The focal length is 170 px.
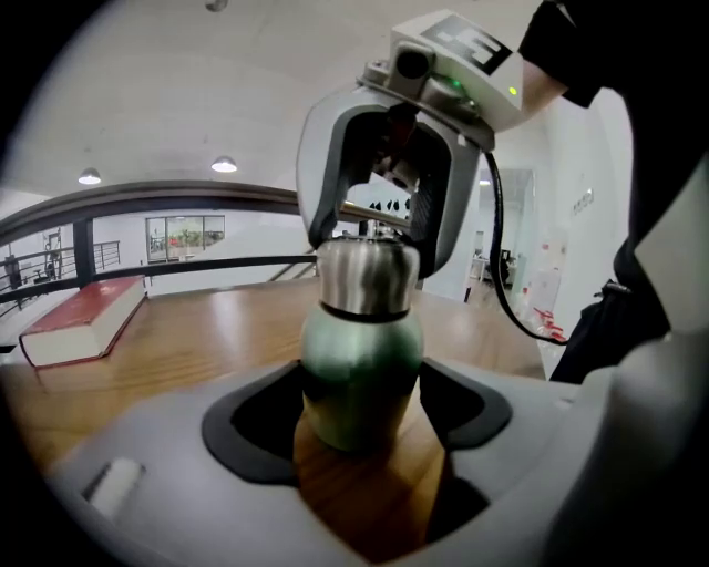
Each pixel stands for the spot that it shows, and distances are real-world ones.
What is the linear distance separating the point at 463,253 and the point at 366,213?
2.57 m

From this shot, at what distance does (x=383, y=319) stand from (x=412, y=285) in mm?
26

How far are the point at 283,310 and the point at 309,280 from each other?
8.98 inches

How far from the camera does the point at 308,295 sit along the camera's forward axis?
380 mm

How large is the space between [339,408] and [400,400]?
0.130 ft

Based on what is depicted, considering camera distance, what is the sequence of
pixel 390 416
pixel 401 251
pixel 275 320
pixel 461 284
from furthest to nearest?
pixel 461 284 → pixel 275 320 → pixel 390 416 → pixel 401 251

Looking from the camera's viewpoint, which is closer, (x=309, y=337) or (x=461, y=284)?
(x=309, y=337)

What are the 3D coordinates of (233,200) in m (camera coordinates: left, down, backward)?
(0.348, -0.229, -0.382)

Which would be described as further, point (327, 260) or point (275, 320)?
point (275, 320)

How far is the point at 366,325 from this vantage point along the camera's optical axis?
82 millimetres

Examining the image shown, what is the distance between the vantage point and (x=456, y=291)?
8.864 ft

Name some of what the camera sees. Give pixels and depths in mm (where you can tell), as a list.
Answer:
- book (79,322)
- steel lid (367,277): 81 mm
- travel cup (360,360): 81 mm

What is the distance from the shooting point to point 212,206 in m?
0.35

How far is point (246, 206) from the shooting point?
1.372 feet

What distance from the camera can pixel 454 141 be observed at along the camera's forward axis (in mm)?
74

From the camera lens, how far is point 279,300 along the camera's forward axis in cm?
32.6

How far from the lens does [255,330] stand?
0.685 ft

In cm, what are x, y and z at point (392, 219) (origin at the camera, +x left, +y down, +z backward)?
(-19.9, -33.5, -85.7)
